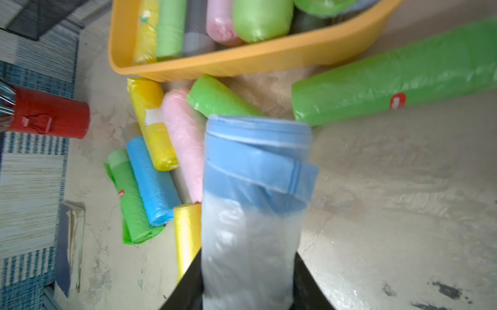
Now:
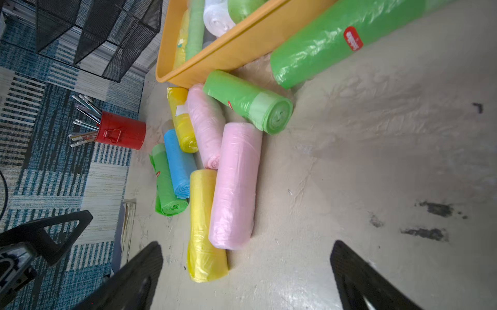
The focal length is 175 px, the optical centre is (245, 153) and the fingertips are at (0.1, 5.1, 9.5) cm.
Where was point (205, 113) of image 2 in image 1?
[193, 135]
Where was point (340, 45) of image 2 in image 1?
[379, 103]
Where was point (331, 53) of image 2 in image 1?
[365, 107]
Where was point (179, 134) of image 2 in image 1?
[153, 151]
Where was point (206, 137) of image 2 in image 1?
[196, 169]
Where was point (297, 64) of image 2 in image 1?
[325, 110]
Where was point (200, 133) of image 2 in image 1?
[187, 162]
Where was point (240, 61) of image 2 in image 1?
[239, 72]
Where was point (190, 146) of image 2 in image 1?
[167, 165]
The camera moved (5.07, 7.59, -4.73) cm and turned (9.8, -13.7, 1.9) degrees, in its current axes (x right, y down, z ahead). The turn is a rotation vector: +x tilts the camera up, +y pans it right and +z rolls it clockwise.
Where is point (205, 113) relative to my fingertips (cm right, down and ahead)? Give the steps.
Same point in image 1: (193, 135)
Lens distortion: small
With the camera's turn undone = (193, 135) rotated by (-9.8, 13.7, -1.9) degrees = (236, 166)
Parallax in y = 166 - 113 = 53 px
Pixels from centre = 166 - 153 = 13 px
Depth = (focal length * move down - pixels from centre * move ahead) / parallax = (175 * 7.59 - 13 * (-4.73)) / 53 = (1328.25 - (-61.49)) / 53 = 1389.74 / 53 = 26.2 cm
Right of the camera ≈ -5.9 cm
Down from the camera ≈ -5.6 cm
Offset = (right, down, depth) - fingertips = (-5.9, -5.6, 26.2) - (0.1, 5.1, 9.5) = (-6.0, -10.7, 16.7) cm
Between the fingers? no
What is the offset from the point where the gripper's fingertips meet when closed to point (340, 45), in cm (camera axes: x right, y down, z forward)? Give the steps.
Same point in image 1: (379, 103)
Lens distortion: small
With the camera's turn undone = (379, 103) rotated by (-9.8, 13.7, -1.9) degrees = (452, 120)
Parallax in x = 452 - 340 = 112 px
Pixels from centre = 452 - 245 = 207 px
Depth = (focal length * move right - pixels from centre * move ahead) / parallax = (175 * 5.07 - 207 * (-4.73)) / 112 = (887.25 - (-979.11)) / 112 = 1866.36 / 112 = 16.7 cm
Right of the camera ≈ 9.2 cm
Down from the camera ≈ -9.7 cm
Offset = (right, down, depth) - fingertips = (9.2, -9.7, 16.7) - (0.1, 5.1, 9.5) = (9.1, -14.8, 7.2) cm
Between the fingers? no
